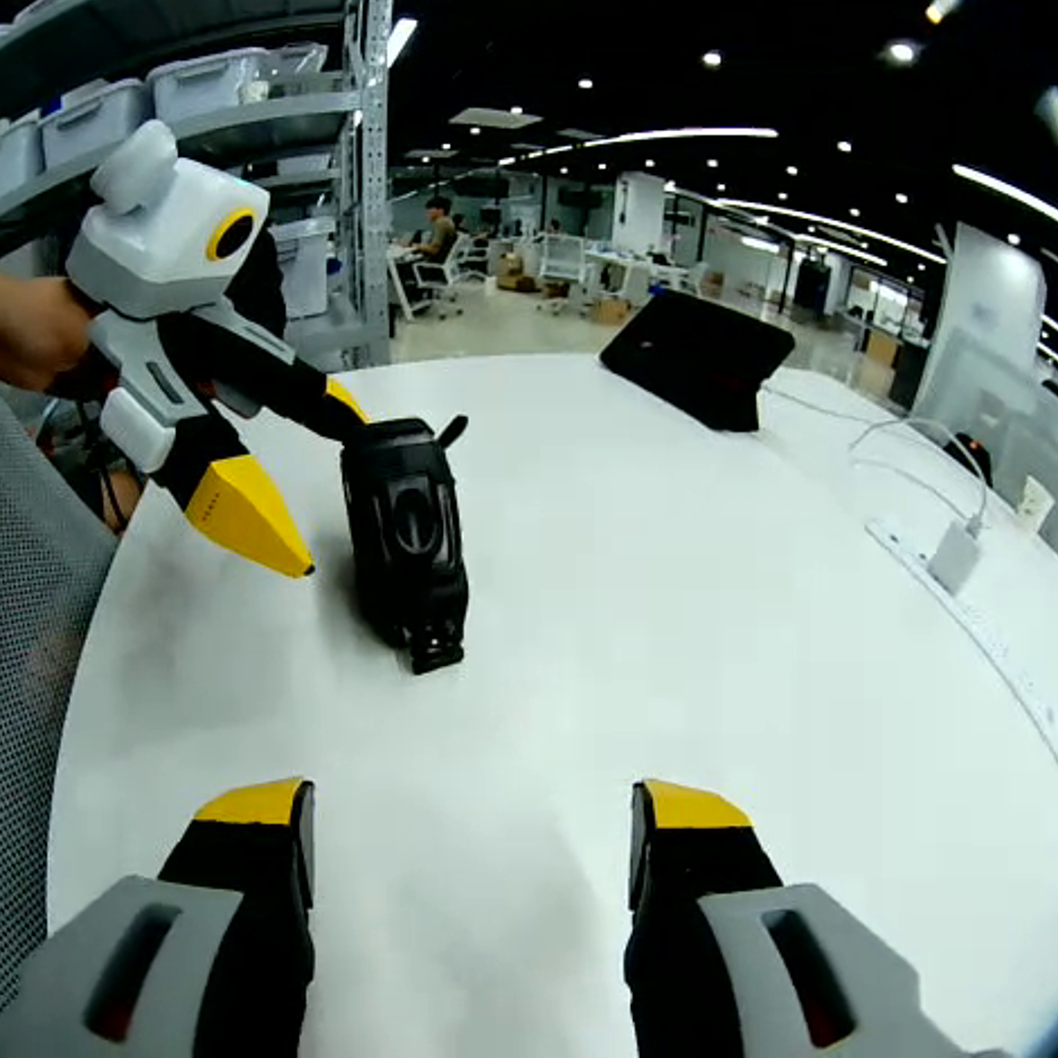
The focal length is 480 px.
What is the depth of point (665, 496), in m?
0.330
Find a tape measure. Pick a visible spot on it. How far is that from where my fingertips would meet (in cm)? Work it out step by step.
Where the fingertips would meet: at (486, 768), depth ≈ 12.5 cm
Tape measure: at (404, 530), depth ≈ 18.9 cm
Forward = object depth − fingertip depth = 18.9 − 12.5 = 6.4 cm
Right of the fingertips ≈ -3.1 cm
Down from the fingertips ≈ -7.0 cm
Distance = √(forward² + right² + down²) = √(6.4² + (-3.1)² + (-7.0)²) = 10.0 cm
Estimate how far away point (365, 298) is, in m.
0.894
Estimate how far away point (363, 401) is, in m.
0.462
